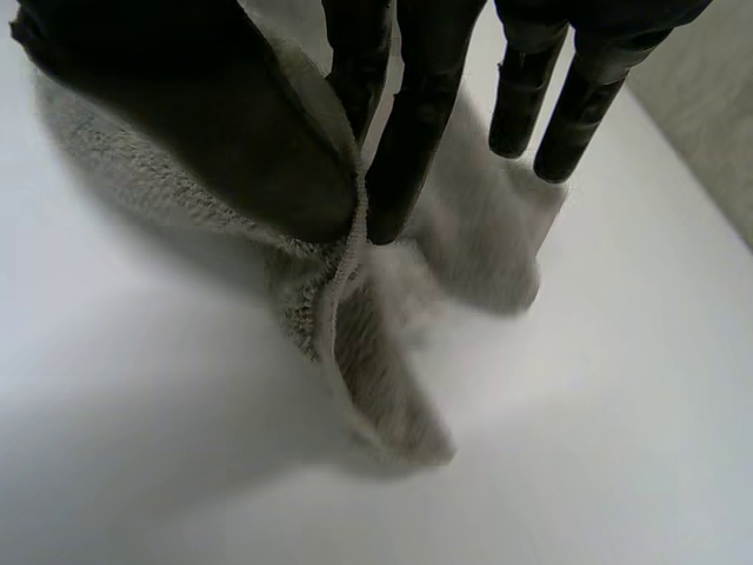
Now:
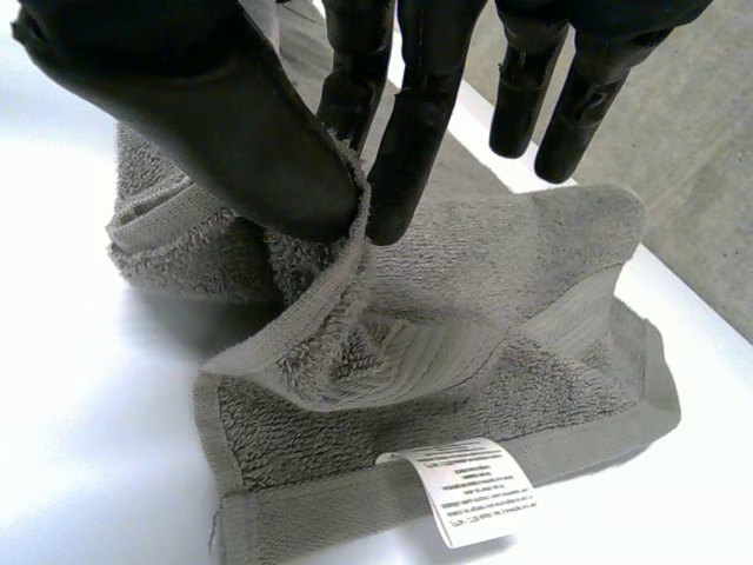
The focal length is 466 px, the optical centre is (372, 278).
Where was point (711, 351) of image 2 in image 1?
[706, 259]
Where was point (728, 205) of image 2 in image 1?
out of view
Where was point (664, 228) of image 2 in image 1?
[699, 134]
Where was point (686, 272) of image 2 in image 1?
[711, 182]
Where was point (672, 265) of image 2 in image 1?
[698, 173]
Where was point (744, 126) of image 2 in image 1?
out of view
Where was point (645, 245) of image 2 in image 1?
[676, 151]
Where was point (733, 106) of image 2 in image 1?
out of view
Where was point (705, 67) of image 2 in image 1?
out of view
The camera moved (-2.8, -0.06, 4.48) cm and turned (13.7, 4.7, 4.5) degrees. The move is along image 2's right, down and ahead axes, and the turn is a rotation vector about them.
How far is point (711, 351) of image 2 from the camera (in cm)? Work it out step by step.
Same point in image 1: (706, 259)
Lens distortion: small
With the camera's turn undone = (706, 259) rotated by (-13.7, -4.7, -4.5) degrees = (657, 346)
Parallax in x = 657 - 711 = -54 px
Pixels from centre = 657 - 372 = 285 px
Depth = (focal length * move right - pixels from centre * move ahead) / parallax = (466 * (-2.8) - 285 * 4.48) / (-54) = (-1304.8 - 1276.8) / (-54) = -2581.6 / (-54) = 47.8 cm
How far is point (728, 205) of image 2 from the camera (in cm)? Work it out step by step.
Same point in image 1: out of view, so can't triangulate
Estimated depth ≈ 56.8 cm
